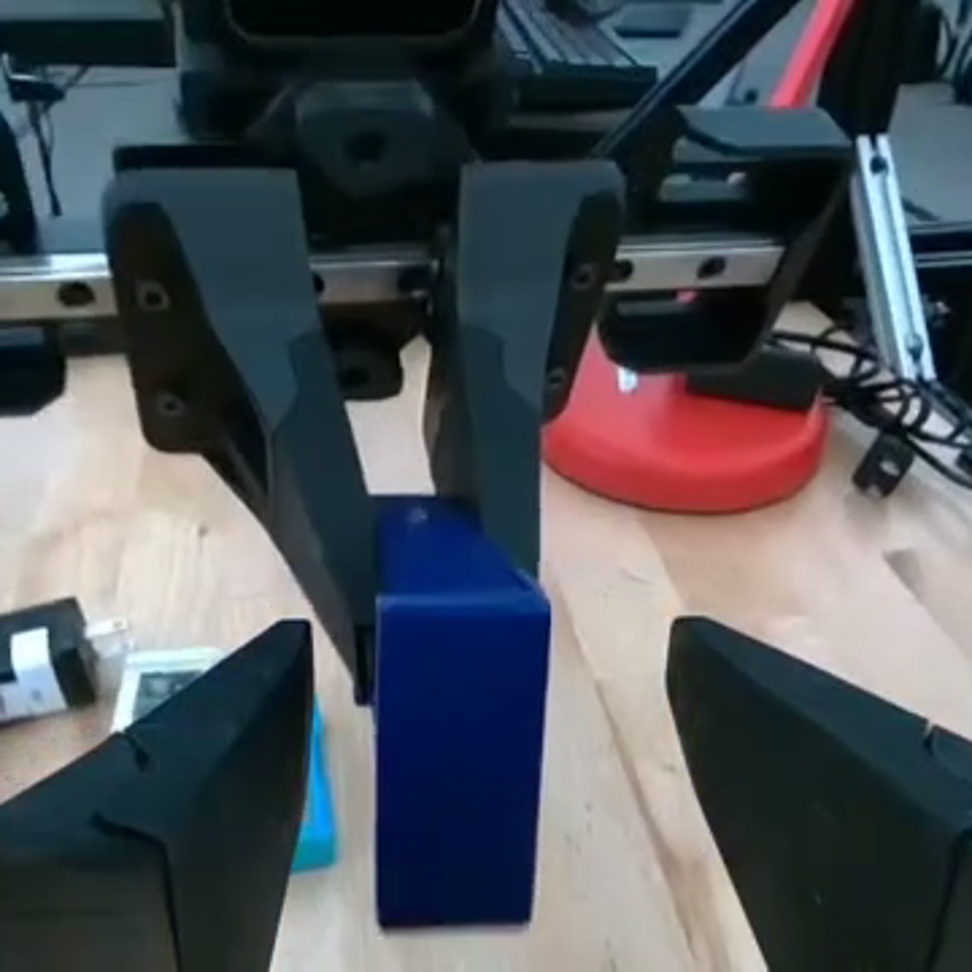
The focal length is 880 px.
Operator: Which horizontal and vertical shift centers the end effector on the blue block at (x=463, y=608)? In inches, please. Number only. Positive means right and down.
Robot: (-0.2, -0.7)
